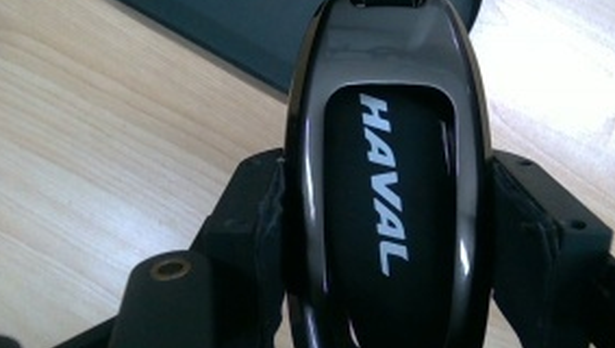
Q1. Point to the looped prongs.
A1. I can't spot any looped prongs.

